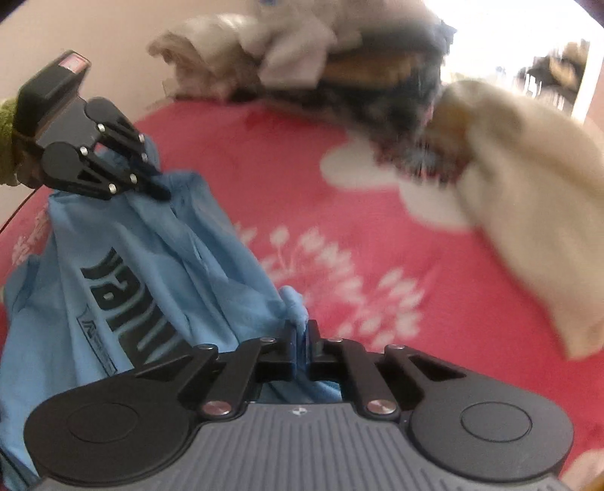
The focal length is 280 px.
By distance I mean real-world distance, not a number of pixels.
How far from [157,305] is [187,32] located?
448 millimetres

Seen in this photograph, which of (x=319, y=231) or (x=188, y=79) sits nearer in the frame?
(x=319, y=231)

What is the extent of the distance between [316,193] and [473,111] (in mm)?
251

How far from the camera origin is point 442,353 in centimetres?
16.5

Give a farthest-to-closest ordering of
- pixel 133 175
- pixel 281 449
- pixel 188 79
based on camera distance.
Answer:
pixel 188 79 → pixel 133 175 → pixel 281 449

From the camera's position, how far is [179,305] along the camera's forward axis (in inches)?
6.83

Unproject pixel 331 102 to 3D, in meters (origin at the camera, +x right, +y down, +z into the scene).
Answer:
(0.042, -0.209, 0.330)

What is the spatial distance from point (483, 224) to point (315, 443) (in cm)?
26.7

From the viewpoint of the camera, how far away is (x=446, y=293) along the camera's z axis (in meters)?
0.194

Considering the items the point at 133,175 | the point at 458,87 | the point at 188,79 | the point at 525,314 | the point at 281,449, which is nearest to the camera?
the point at 281,449

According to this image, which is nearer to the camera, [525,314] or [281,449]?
[281,449]

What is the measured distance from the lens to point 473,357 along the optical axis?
161 millimetres

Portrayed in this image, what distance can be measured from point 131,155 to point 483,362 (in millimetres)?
367

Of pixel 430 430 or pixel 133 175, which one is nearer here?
pixel 430 430

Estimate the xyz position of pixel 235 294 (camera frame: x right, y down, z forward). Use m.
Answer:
(-0.039, 0.021, 0.168)

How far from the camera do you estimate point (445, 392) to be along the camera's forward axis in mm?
58

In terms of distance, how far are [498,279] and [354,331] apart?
0.462 feet

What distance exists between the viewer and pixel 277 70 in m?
0.269

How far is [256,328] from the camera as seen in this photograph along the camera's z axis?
0.156 metres

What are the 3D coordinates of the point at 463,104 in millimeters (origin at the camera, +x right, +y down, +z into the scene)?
(219, -209, 287)

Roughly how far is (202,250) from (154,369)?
13.8 cm

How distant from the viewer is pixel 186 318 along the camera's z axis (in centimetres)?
16.5

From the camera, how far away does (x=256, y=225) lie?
0.244 metres
